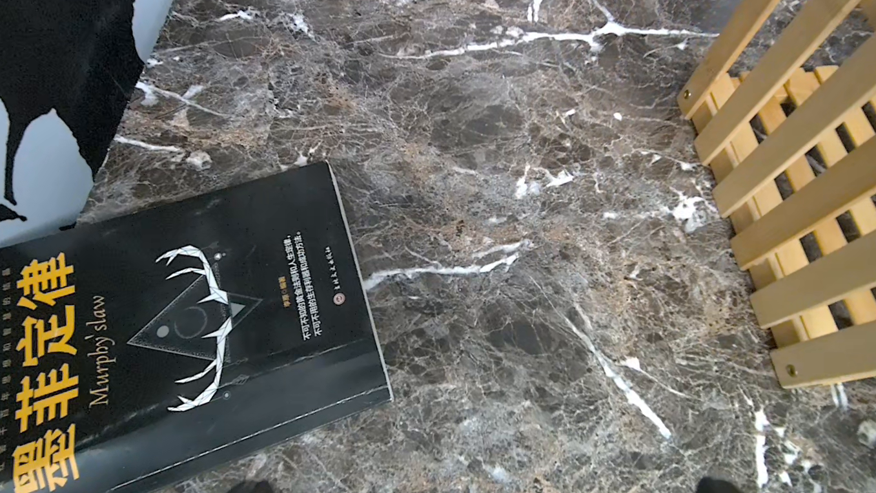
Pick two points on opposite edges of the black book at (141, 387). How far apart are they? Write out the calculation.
Actual size ≈ 14.7 cm
Opposite edges: (95, 224), (168, 483)
Size in pixels = √((168 − 95)² + (483 − 224)²) = 269 px
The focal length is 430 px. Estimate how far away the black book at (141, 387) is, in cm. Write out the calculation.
Distance = focal length × actual size ÷ size in pixels = 430 × 14.7 ÷ 269 = 23.5 cm
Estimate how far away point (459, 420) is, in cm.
24.5
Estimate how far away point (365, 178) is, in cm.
29.7
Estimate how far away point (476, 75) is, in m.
0.34
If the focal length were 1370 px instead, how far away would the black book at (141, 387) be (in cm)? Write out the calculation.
Distance = focal length × actual size ÷ size in pixels = 1370 × 14.7 ÷ 269 = 74.9 cm
